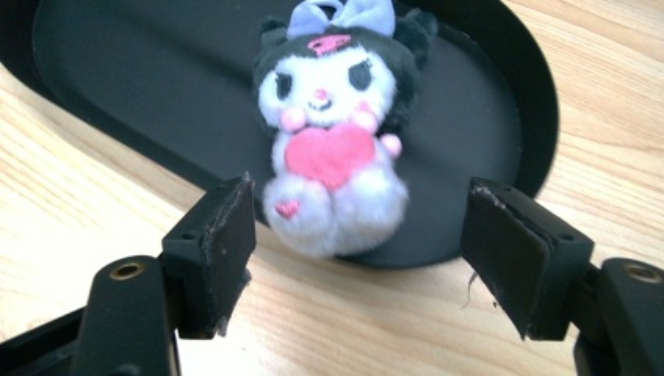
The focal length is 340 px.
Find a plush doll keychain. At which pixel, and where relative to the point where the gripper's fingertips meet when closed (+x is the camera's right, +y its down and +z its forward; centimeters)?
(332, 133), offset (-0.8, -2.6, 0.8)

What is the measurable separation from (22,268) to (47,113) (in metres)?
0.083

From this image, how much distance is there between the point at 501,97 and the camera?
0.183m

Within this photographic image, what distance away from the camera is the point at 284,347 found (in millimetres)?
155

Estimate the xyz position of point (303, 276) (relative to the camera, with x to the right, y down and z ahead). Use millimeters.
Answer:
(-14, 43, 163)

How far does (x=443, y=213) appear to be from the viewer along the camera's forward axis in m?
0.169

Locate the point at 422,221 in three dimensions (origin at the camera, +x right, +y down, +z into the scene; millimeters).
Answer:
(45, 17, 168)

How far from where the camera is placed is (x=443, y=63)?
0.629ft

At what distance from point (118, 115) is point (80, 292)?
9.2cm

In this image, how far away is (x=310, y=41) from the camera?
0.142 meters

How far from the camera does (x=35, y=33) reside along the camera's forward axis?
19.7 cm

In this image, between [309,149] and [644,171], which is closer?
[309,149]

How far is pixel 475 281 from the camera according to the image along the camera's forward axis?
6.39 inches

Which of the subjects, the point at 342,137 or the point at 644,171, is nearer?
the point at 342,137

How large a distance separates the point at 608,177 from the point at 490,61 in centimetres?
8.7

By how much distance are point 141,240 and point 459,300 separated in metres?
0.157

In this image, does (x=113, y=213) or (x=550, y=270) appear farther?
(x=113, y=213)

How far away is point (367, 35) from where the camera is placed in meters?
0.141
